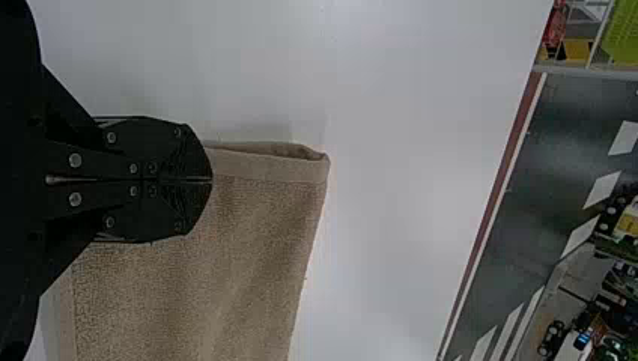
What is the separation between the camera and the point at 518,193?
10.092 feet

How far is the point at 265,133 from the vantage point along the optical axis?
0.25m

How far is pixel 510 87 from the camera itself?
43.4 centimetres

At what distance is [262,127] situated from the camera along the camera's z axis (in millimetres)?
248

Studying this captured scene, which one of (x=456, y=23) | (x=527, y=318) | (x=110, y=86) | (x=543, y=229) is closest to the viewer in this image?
(x=110, y=86)

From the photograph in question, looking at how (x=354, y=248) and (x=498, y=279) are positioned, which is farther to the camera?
(x=498, y=279)

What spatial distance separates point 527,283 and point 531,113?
3270mm

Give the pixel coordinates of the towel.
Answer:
(255,224)

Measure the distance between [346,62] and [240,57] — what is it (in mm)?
93

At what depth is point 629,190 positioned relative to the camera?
7997mm

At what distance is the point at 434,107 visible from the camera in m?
0.36

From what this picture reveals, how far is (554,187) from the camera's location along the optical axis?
3854 mm

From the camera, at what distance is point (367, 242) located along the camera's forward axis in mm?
370

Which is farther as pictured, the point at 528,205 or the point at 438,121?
the point at 528,205

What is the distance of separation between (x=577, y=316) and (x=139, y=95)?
12.14 meters

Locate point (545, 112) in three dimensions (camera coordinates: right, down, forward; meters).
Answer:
(1.957, -0.581, 2.792)

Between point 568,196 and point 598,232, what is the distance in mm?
3705

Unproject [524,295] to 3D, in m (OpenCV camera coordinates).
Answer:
(3.103, 1.764, 4.880)
